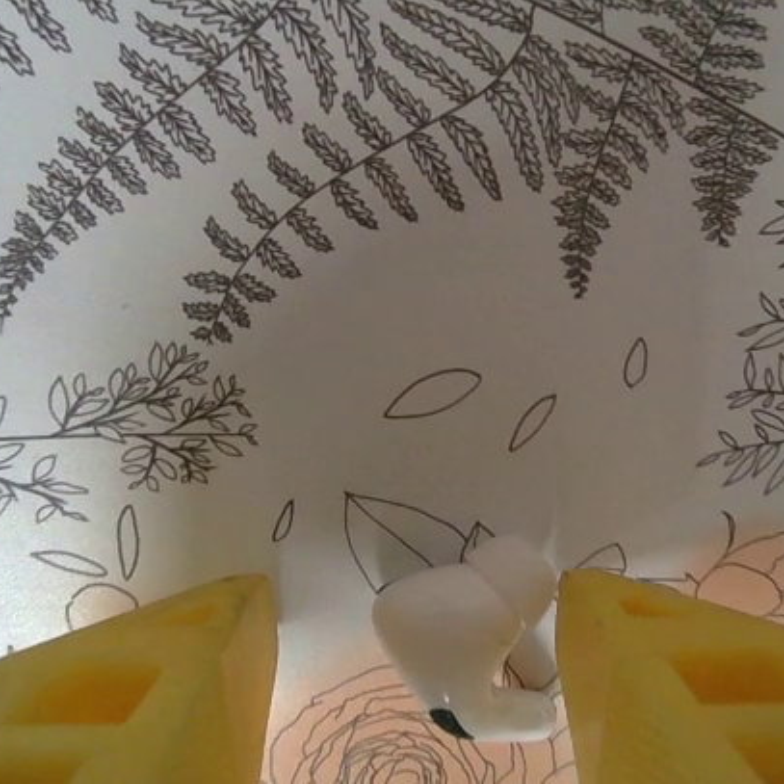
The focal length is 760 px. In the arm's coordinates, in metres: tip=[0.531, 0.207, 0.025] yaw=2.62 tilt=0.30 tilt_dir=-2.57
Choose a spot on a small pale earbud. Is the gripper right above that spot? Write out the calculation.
Small pale earbud: pixel (447, 621)
Spot straight below the gripper: (417, 607)
Error right in the image ≈ 0.003 m
Error up in the image ≈ -0.002 m
Image right, in the arm's axes = (cos(yaw), sin(yaw)) = (cos(2.62), sin(2.62)) = (-0.867, 0.498)
Image up, in the arm's axes = (-sin(yaw), cos(yaw)) = (-0.498, -0.867)
Move = error right × image right + error up × image up = 0.003 × (-0.867, 0.498) + (-0.002) × (-0.498, -0.867) = (-0.002, 0.003) m
Goal = tip + move = (0.531, 0.207) + (-0.002, 0.003) = (0.529, 0.210) m
Distance to move = √((-0.002)² + 0.003²) = 0.004 m
Lined up (within 0.02 m)? 0.004 < 0.02, so yes
